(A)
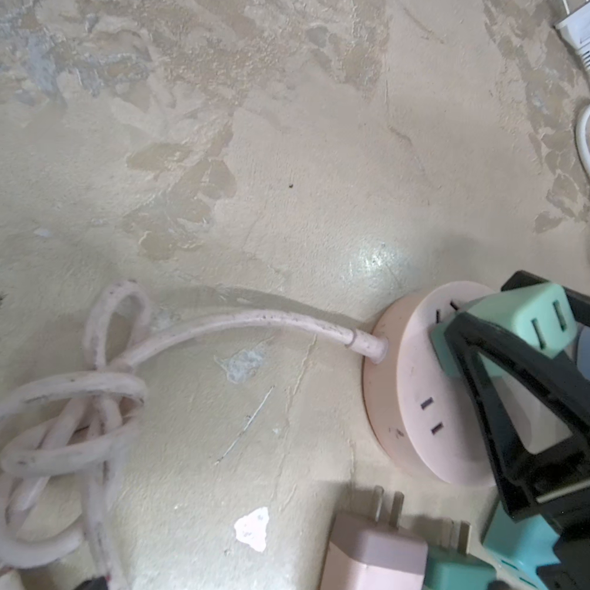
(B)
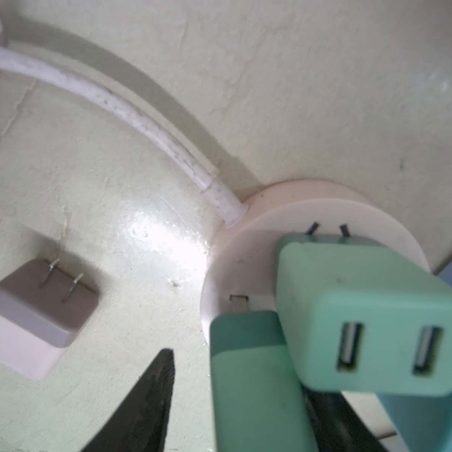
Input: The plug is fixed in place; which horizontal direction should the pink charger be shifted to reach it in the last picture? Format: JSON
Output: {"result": "right"}
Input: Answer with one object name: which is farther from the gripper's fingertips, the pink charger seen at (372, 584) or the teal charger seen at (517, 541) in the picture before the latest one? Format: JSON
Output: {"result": "teal charger"}
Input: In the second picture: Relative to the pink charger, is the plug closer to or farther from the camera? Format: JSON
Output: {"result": "closer"}
